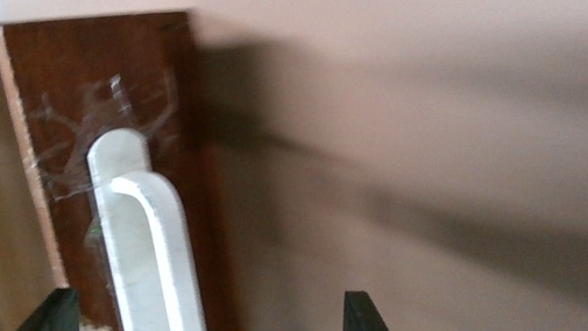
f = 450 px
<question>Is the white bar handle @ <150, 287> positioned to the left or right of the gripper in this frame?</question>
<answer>The white bar handle @ <150, 287>? left.</answer>
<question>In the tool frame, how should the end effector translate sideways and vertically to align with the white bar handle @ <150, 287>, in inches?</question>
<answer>Go 1.8 inches left and 2.7 inches down.</answer>
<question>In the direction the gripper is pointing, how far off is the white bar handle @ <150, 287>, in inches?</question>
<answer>Around 4.6 inches to go.</answer>
